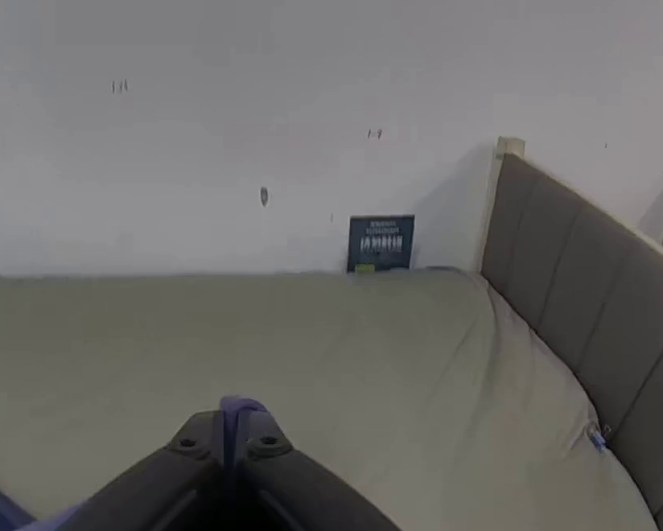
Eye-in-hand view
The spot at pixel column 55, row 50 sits 85 centimeters from the camera.
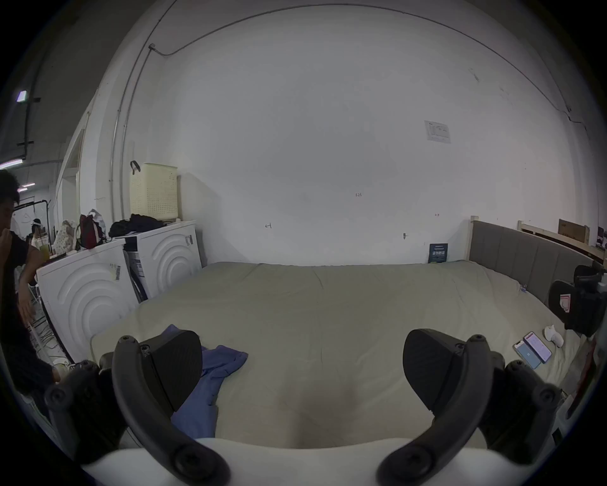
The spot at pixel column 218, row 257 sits 143 centimeters from the camera.
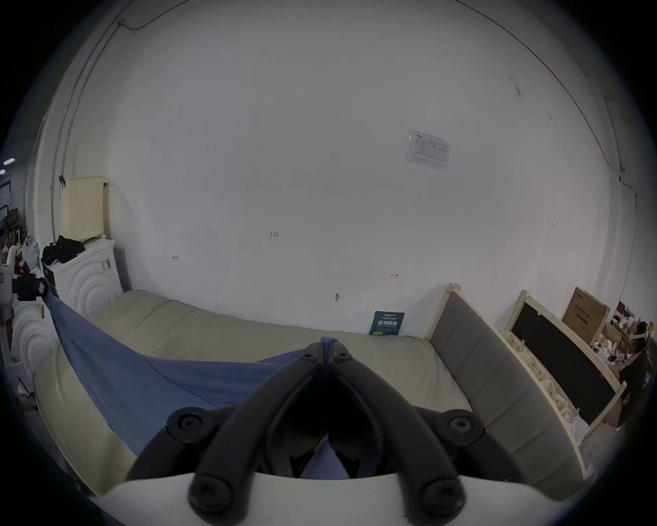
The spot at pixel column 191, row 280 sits 98 centimeters from the camera.
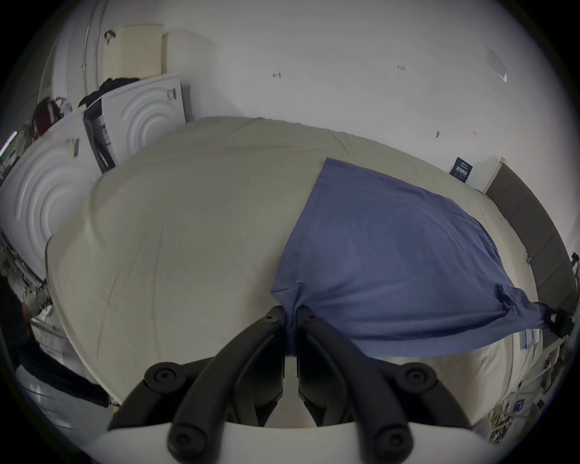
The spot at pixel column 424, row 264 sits 25 centimeters from the camera.
